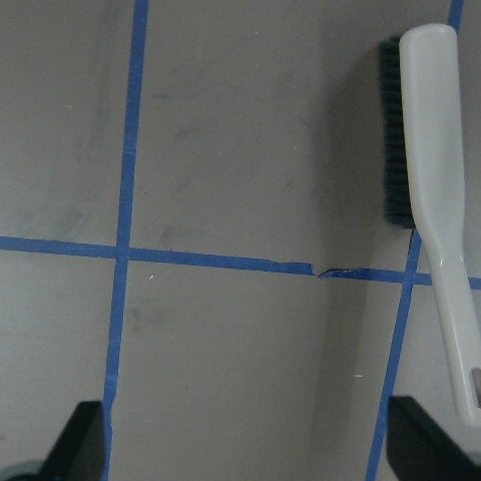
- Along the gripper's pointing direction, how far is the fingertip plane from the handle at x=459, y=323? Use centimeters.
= 15.7
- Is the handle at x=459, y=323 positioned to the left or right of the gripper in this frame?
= right
